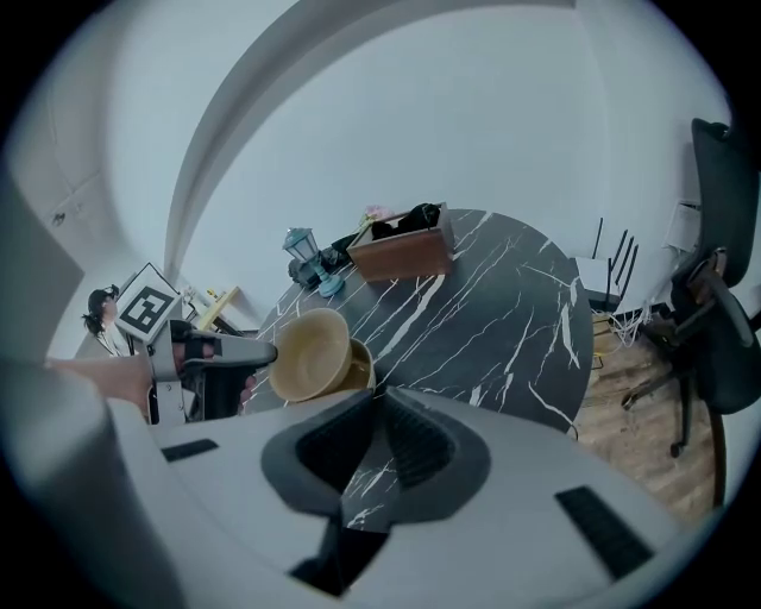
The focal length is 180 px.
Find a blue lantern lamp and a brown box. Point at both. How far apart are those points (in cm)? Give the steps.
Blue lantern lamp: at (300, 244), depth ≈ 37.0 cm
Brown box: at (421, 252), depth ≈ 31.2 cm
Difference in the image plane ≈ 25.5 cm
Depth difference = 37.0 - 31.2 = 5.8 cm
Straight-line distance = √(difference in the image plane² + depth difference²) = √(25.5² + 5.8²) = 26.2 cm
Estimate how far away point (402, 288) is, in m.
0.355
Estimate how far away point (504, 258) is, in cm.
29.0
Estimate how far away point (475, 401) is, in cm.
16.9
